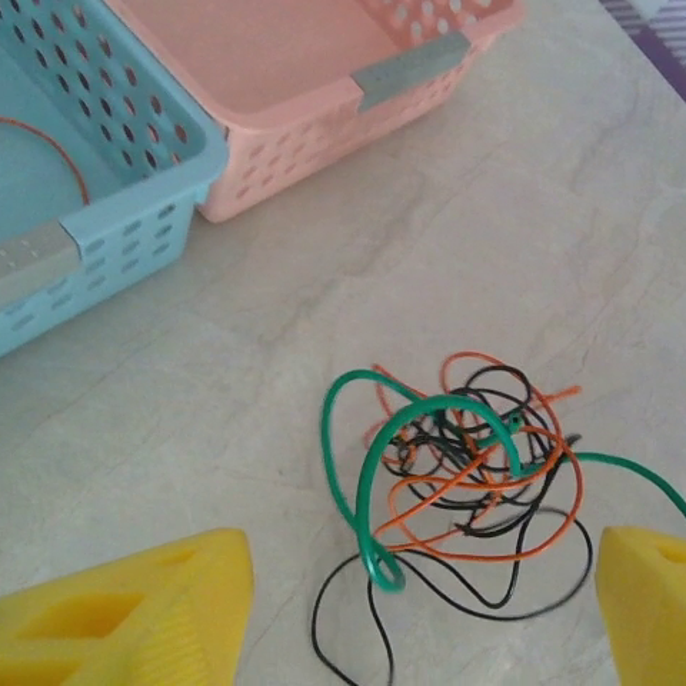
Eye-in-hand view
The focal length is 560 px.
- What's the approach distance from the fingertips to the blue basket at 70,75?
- 20cm
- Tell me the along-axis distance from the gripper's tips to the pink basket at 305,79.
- 30cm
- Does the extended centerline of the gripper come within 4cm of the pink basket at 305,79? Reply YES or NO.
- NO
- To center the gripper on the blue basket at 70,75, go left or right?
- left
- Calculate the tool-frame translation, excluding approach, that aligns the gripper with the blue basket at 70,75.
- 15cm left, 7cm up
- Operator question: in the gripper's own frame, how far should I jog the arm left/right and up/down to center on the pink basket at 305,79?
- 7cm left, 7cm up
